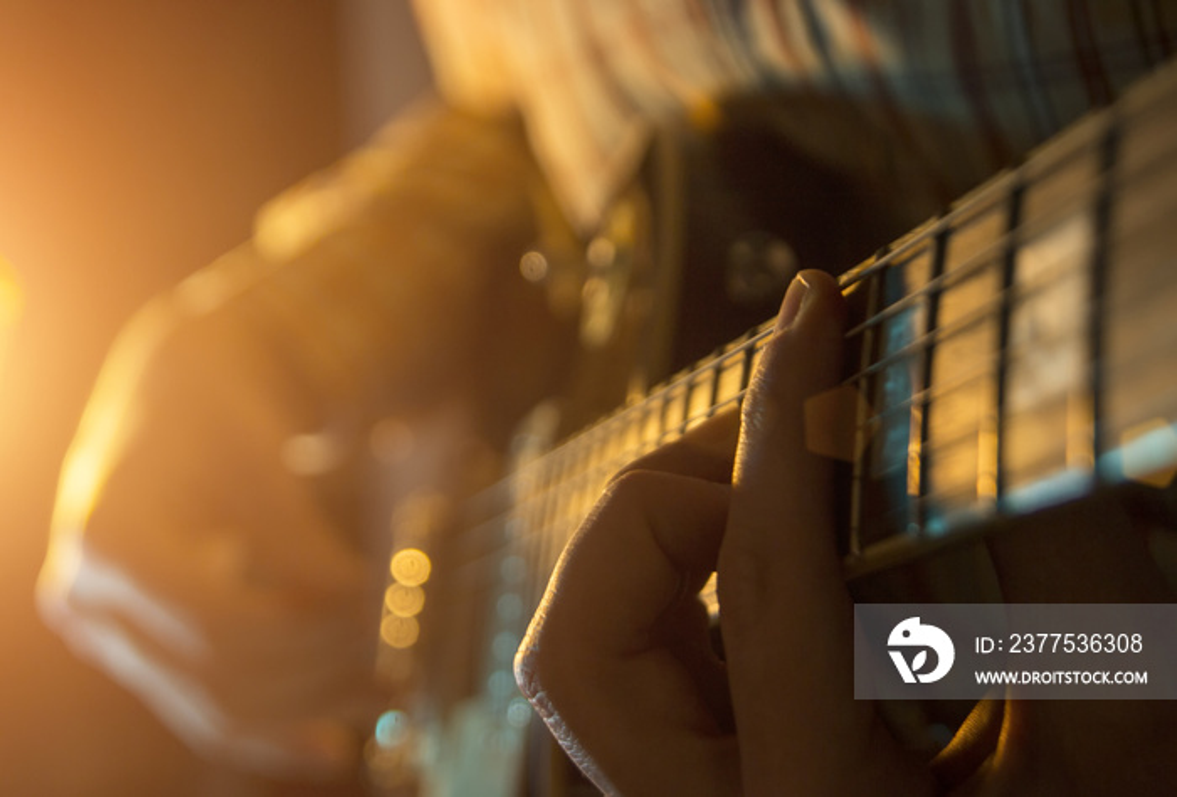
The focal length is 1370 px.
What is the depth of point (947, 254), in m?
0.19
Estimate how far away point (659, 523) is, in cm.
20.6
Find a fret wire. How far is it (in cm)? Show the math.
Location: (1102, 290)
Edge pixels: (1095, 478), (1108, 111)
Apparent span = sqrt((1108 - 1095)**2 + (478 - 111)**2) = 367 px
True span ~ 4.4 cm
Distance = focal length * true span / apparent span = 1370 * 4.4 / 367 = 16.4 cm
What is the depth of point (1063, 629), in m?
0.18
